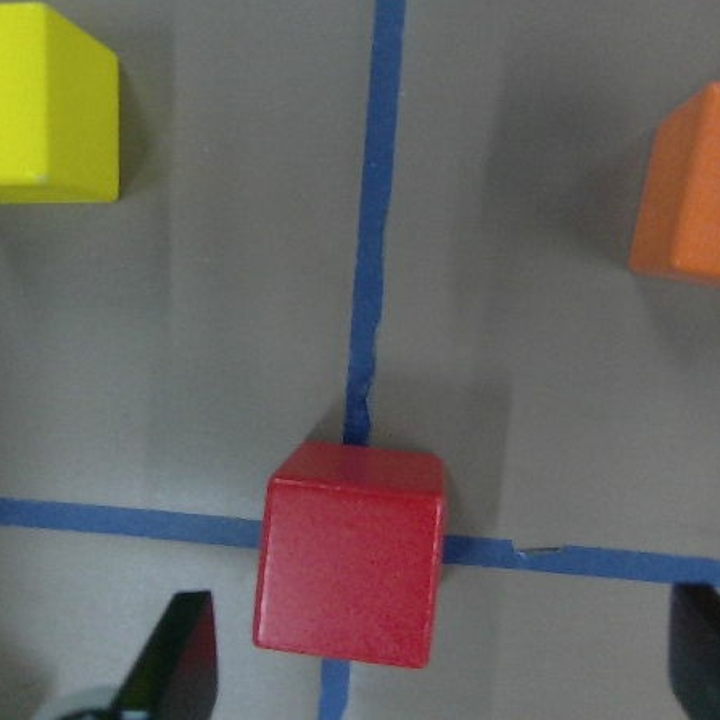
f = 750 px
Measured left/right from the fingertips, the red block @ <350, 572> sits 2.1 centimeters left.
